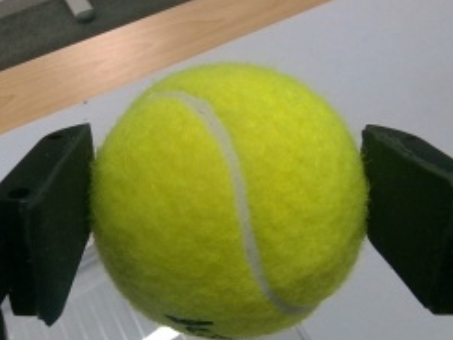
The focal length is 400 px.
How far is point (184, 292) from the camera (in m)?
0.069
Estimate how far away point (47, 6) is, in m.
1.534
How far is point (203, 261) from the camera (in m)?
0.066
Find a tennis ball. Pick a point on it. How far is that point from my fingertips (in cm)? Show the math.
Where the fingertips would meet: pixel (218, 170), depth ≈ 10.8 cm
Tennis ball: pixel (229, 186), depth ≈ 6.4 cm
Ahead = object depth − fingertip depth = 6.4 − 10.8 = -4.4 cm
Right of the fingertips ≈ 0.0 cm
Down from the fingertips ≈ 0.4 cm
Distance = √(ahead² + right² + down²) = √((-4.4)² + 0.0² + 0.4²) = 4.4 cm
